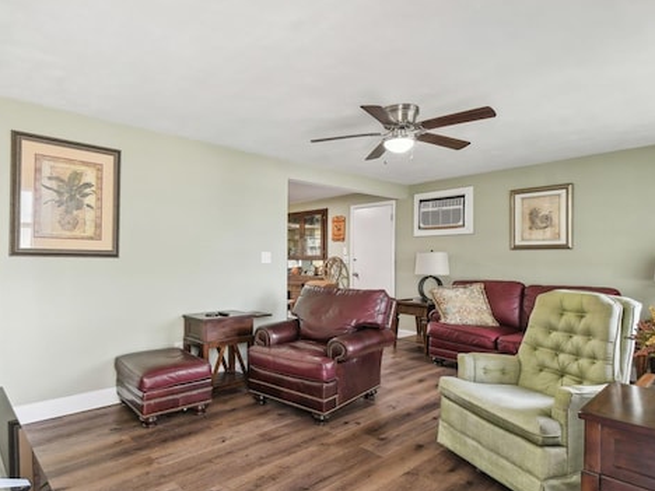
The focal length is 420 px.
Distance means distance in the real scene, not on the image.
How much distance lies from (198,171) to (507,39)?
272 centimetres

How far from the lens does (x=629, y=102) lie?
3226mm

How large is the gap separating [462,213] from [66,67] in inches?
191

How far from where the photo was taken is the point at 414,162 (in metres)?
4.98

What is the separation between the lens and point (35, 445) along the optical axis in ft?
8.16

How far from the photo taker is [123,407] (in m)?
3.19

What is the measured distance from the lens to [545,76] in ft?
8.93

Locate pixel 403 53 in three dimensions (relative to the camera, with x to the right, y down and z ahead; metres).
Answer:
(0.41, -1.05, 2.37)

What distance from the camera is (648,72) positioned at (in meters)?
2.71

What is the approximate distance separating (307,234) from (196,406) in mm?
5258

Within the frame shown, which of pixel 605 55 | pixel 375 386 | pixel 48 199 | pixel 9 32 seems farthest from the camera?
pixel 375 386

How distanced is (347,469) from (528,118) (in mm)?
2934

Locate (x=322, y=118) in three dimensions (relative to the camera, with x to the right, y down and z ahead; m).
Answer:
(-0.05, -1.01, 3.35)

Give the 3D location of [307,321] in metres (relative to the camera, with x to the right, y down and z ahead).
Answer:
(-0.20, 0.69, 3.78)

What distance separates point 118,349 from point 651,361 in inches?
182

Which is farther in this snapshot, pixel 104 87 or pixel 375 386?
pixel 375 386

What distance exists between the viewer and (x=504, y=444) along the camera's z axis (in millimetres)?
2216

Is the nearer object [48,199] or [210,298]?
[48,199]

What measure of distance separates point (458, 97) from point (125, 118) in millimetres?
2523

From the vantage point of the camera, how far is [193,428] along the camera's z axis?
285 centimetres

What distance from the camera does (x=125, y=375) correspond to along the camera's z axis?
10.0 feet

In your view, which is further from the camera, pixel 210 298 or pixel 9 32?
pixel 210 298

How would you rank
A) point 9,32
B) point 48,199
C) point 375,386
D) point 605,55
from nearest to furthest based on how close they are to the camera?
point 9,32, point 605,55, point 48,199, point 375,386
